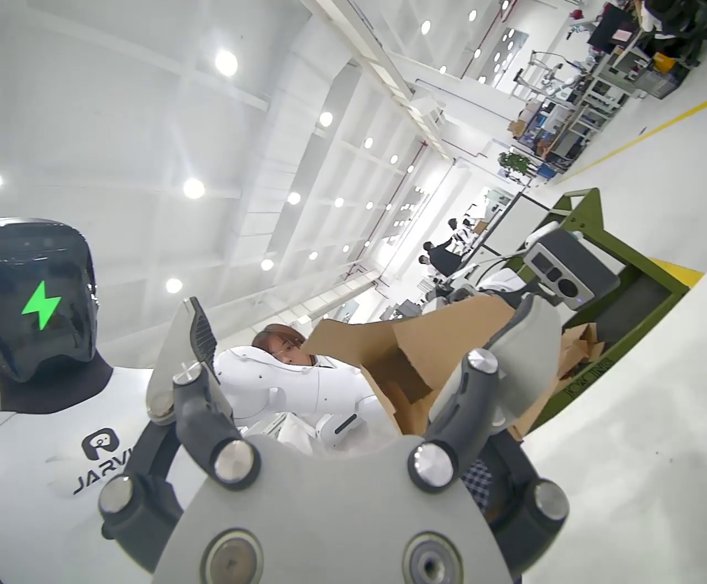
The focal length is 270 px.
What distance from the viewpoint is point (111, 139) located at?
2648 mm

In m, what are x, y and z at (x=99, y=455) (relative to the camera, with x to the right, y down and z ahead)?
(-0.249, 0.180, 0.247)

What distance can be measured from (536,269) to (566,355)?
0.86 metres

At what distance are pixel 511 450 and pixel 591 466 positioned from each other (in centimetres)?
47.4

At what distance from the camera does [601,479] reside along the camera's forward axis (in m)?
0.32

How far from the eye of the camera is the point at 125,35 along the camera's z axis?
88.93 inches

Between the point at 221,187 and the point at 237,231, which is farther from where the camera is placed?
the point at 237,231

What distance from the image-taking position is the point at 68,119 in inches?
91.09

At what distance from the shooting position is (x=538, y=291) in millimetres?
270

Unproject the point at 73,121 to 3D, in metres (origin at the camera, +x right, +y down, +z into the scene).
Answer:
(-2.631, -1.549, 2.345)

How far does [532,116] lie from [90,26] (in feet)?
16.88

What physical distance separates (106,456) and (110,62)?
365.1cm

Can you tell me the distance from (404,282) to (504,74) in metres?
4.43

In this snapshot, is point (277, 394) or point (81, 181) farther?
point (81, 181)

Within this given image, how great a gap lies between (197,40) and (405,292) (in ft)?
17.95

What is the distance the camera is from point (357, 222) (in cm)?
634.1

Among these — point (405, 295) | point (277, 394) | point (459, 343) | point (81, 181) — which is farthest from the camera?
point (405, 295)

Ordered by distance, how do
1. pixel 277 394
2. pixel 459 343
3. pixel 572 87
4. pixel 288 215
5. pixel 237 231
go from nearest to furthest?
pixel 459 343 → pixel 277 394 → pixel 572 87 → pixel 237 231 → pixel 288 215

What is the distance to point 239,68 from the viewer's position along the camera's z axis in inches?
124.98

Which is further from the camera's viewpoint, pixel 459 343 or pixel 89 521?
pixel 89 521

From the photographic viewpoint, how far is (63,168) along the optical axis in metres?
2.49

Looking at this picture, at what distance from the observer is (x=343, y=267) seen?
6829 mm

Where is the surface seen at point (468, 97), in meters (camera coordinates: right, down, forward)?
(2.034, -2.959, 4.084)
